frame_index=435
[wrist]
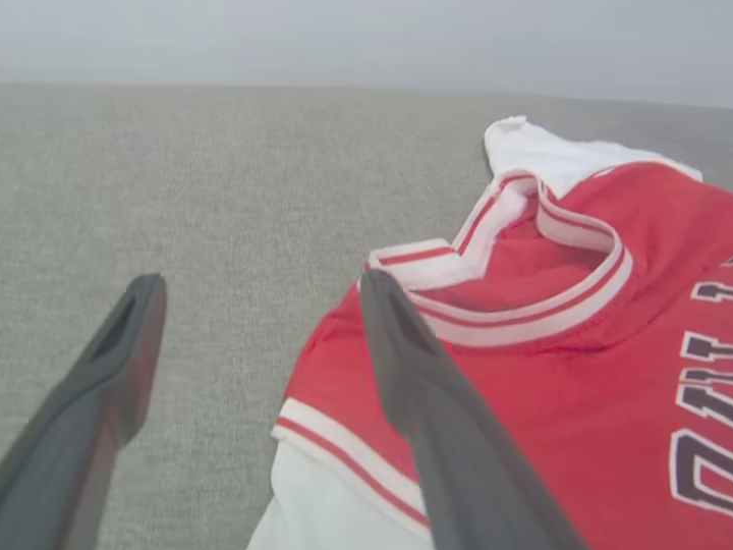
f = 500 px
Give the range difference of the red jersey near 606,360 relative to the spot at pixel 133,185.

-4.6 centimeters

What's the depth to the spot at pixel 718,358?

22.7 centimeters

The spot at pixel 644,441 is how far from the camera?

20.6 centimeters

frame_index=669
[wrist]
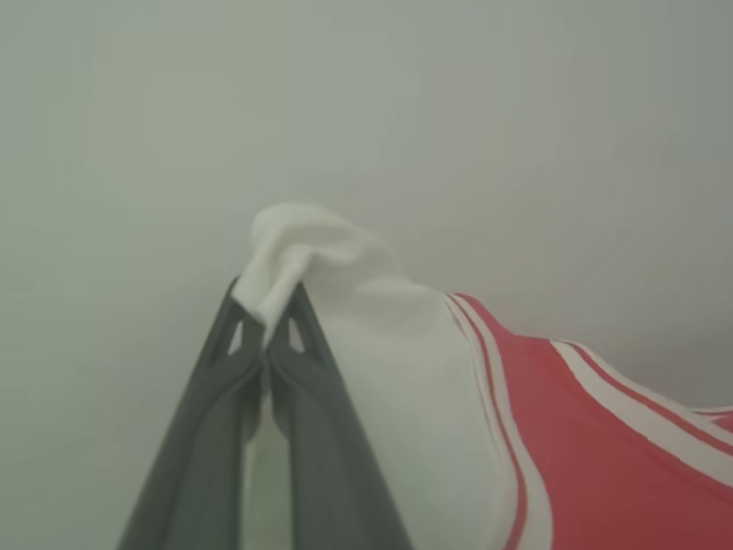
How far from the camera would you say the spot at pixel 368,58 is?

28.2 centimeters

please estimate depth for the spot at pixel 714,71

33.6 centimeters

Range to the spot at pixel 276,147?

28.1 centimeters

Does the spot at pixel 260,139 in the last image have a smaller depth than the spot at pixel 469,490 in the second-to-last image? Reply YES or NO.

NO

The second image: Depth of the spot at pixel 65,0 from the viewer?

22.0 centimeters

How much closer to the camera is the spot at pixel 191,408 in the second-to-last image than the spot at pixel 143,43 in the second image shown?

3.7 centimeters

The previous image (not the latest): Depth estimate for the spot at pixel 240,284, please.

24.8 centimeters

